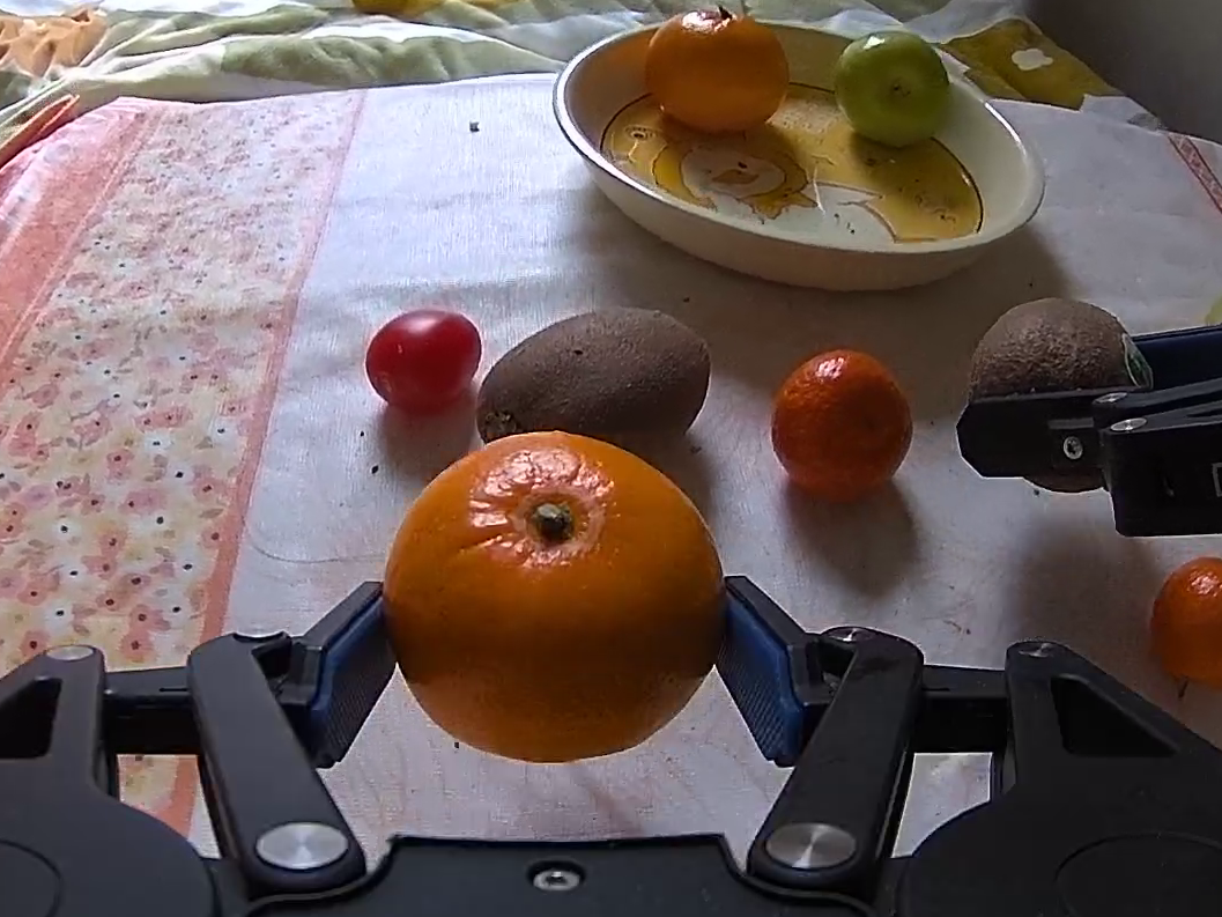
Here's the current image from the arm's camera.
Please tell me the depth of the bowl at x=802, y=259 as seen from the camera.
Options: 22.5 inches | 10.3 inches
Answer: 10.3 inches
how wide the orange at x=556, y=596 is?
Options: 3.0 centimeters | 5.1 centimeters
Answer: 5.1 centimeters
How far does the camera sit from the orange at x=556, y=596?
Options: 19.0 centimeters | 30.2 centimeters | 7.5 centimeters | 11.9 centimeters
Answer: 11.9 centimeters
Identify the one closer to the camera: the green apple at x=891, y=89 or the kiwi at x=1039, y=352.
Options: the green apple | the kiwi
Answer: the kiwi
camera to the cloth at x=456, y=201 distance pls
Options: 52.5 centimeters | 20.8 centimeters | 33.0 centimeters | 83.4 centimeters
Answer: 33.0 centimeters
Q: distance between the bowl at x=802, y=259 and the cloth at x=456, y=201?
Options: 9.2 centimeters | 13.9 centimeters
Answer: 13.9 centimeters
